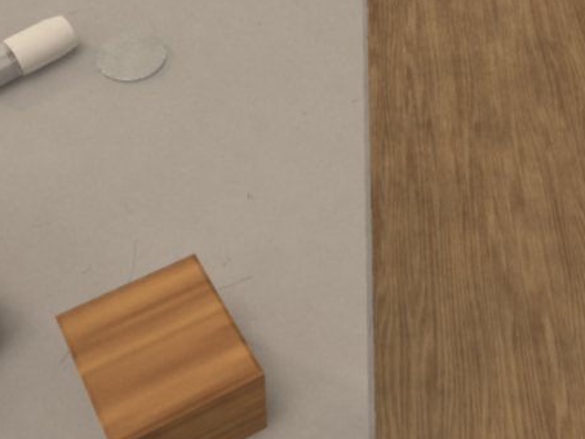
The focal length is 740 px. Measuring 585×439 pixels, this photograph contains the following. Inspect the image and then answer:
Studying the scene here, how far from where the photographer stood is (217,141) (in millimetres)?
254

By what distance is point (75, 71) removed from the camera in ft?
0.897

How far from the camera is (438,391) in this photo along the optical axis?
0.856m

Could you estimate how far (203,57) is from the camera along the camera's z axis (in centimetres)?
27.8

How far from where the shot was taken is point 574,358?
0.883 m

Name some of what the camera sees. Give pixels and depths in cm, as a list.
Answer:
- cube [167,368]: 16.5 cm
- plug [22,53]: 26.2 cm

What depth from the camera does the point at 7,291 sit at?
219mm

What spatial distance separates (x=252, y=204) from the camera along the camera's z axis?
0.239 m

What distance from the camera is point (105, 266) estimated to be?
224 mm
